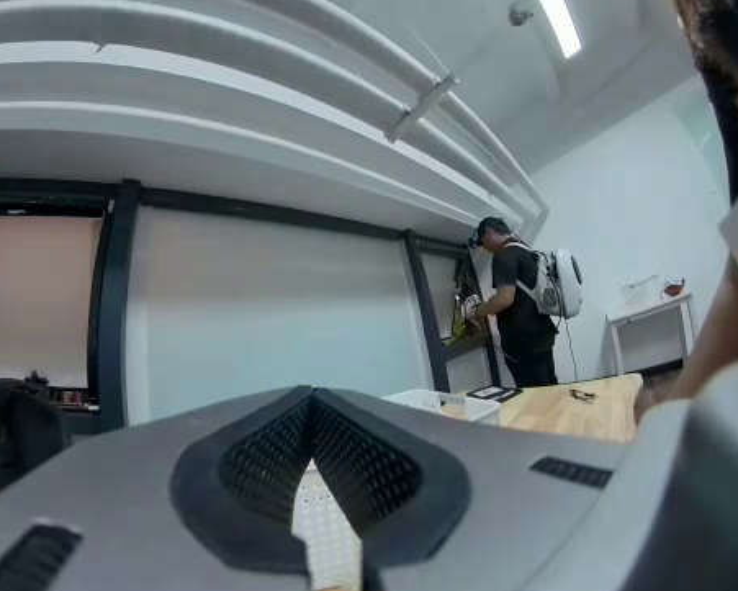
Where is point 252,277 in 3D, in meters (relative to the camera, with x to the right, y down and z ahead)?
(-0.516, -0.076, 1.018)

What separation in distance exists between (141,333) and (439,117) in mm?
1707

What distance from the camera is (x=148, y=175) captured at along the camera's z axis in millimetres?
645

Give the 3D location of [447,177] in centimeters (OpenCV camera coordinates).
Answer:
(55.9, -78.4, 158.8)

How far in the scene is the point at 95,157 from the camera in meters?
0.451

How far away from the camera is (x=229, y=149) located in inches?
27.80

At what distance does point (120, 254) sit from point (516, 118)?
3.967 metres

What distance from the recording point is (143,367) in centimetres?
64.7

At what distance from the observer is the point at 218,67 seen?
1.933ft

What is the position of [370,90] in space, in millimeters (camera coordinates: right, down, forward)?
(46, -828, 829)

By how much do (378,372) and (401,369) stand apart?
186 mm

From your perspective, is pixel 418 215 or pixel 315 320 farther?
pixel 418 215

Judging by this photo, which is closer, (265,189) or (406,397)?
(406,397)

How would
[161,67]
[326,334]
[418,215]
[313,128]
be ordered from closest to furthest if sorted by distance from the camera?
1. [161,67]
2. [313,128]
3. [326,334]
4. [418,215]

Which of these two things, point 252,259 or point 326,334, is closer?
point 252,259

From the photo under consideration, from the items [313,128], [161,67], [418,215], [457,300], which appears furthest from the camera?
[457,300]

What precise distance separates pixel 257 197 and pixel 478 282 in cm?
203.3

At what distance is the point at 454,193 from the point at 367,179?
879 millimetres

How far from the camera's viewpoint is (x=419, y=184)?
1.538m

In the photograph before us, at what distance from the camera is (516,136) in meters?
2.720

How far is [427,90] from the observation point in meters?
0.870

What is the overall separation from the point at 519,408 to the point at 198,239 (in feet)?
4.646

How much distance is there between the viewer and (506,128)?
2.768m
